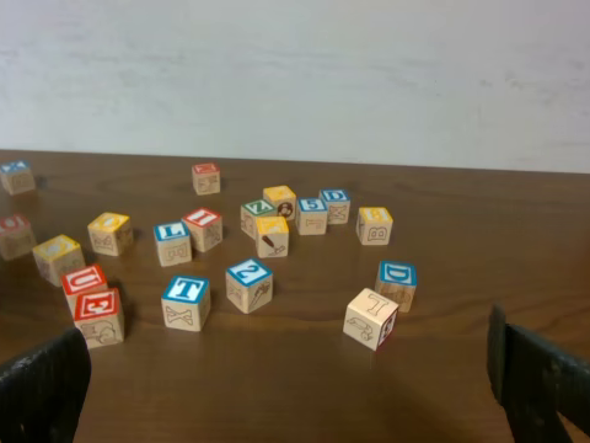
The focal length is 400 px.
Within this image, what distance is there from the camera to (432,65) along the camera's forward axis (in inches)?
22.14

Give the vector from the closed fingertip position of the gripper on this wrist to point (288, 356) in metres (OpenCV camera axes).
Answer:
(-0.003, 0.068, 0.209)

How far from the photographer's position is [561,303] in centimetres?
37.7

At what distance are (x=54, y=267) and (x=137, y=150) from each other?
309 mm

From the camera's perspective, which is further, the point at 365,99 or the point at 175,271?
the point at 365,99

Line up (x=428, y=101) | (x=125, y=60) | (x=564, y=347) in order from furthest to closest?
(x=428, y=101)
(x=125, y=60)
(x=564, y=347)

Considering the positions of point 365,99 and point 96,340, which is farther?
point 365,99

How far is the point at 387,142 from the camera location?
61.6 cm

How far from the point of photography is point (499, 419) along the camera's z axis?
0.271 metres

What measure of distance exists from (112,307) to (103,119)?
0.390 metres

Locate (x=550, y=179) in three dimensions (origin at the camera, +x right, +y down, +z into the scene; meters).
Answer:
(0.397, -0.066, 0.625)

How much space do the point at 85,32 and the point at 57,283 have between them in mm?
362

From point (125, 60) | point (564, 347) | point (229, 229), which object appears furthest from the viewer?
point (125, 60)

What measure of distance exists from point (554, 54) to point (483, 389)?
50.4 centimetres

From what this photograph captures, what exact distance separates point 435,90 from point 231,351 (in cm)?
47.3

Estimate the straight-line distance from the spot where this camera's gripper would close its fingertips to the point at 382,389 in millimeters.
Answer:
217

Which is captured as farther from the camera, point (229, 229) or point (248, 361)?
point (229, 229)

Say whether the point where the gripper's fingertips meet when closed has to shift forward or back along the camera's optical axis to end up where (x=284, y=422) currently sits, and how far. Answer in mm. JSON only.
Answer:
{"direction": "forward", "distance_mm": 163}

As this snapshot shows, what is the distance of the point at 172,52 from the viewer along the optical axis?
54.0 centimetres

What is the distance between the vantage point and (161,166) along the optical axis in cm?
57.9

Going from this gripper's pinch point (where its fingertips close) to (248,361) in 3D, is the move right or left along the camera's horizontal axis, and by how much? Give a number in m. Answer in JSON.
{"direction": "left", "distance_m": 0.032}

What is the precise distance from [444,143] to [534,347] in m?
0.587

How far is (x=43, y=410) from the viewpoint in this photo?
75 millimetres

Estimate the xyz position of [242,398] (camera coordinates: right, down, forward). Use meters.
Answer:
(-0.036, 0.120, 0.271)

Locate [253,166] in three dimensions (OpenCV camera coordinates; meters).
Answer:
(-0.062, -0.082, 0.599)

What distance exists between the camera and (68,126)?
0.586 metres

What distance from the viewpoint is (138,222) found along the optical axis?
44.9cm
